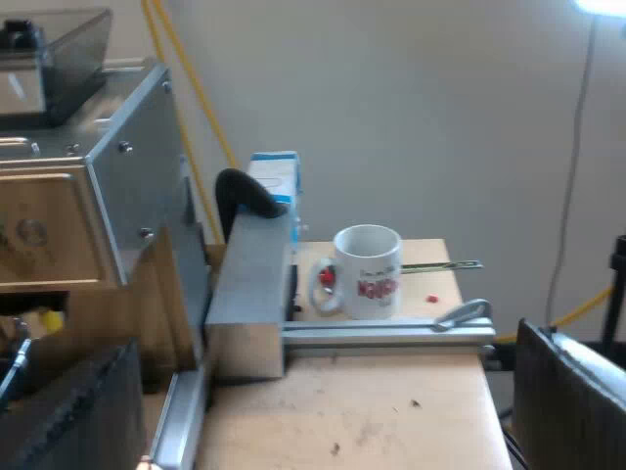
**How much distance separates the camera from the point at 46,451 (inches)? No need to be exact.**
3in

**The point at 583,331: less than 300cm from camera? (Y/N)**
Y

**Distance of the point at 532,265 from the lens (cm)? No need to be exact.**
154cm

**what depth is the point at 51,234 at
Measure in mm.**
406mm

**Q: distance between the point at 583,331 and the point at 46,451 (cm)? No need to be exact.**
172cm

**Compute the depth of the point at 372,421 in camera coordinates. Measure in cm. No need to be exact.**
61cm

